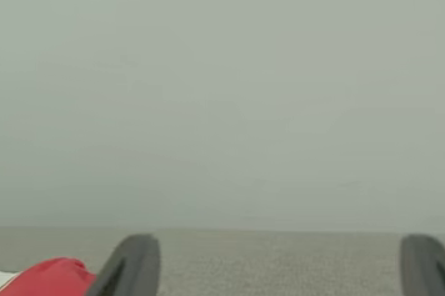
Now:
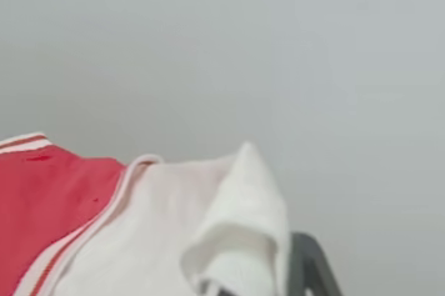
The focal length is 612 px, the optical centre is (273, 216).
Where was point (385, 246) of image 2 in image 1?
[378, 132]
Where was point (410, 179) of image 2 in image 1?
[375, 65]
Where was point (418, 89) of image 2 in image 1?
out of view
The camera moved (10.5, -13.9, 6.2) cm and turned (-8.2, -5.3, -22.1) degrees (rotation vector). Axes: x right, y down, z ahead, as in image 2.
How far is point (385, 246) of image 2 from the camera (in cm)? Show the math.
Same point in image 1: (378, 132)
Lens distortion: small
Corrected for the turn = (378, 132) rotated by (8.2, 5.3, 22.1) degrees = (482, 99)
Shift in y = 99 - 246 = -147 px
Pixels from centre = 99 - 216 = -117 px
Depth = (focal length × move down - pixels from centre × move ahead) / shift = (612 × (-13.9) - (-117) × 6.2) / (-147) = (-8506.8 - (-725.4)) / (-147) = -7781.4 / (-147) = 52.9 cm
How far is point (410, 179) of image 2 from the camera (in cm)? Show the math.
Same point in image 1: (375, 65)
Lens distortion: small
Corrected for the turn = (375, 65) rotated by (8.2, 5.3, 22.1) degrees = (509, 30)
Shift in y = 30 - 179 = -149 px
Pixels from centre = 30 - 216 = -186 px
Depth = (focal length × move down - pixels from centre × move ahead) / shift = (612 × (-13.9) - (-186) × 6.2) / (-149) = (-8506.8 - (-1153.2)) / (-149) = -7353.6 / (-149) = 49.4 cm
